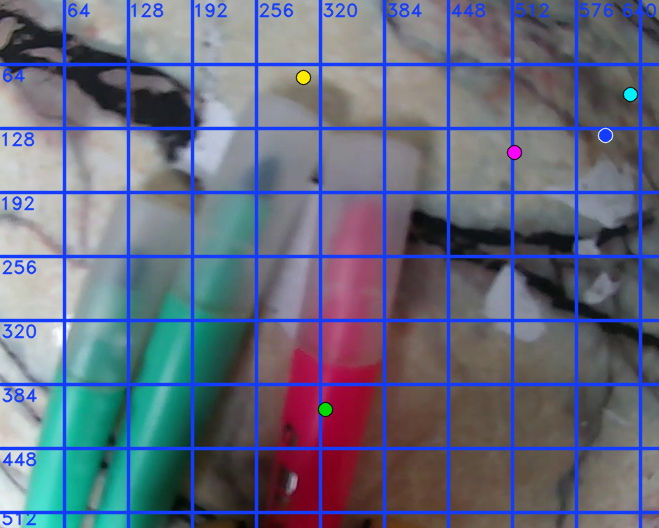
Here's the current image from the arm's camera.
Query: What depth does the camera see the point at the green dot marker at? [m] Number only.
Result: 0.075
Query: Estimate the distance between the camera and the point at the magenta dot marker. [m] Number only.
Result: 0.084
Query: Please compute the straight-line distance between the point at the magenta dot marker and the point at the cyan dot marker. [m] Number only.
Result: 0.034
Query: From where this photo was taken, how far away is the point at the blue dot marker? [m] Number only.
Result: 0.083
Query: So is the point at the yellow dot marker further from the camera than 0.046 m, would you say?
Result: Yep
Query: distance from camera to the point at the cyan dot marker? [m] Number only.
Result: 0.082
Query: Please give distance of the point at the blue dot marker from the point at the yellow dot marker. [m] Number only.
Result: 0.062
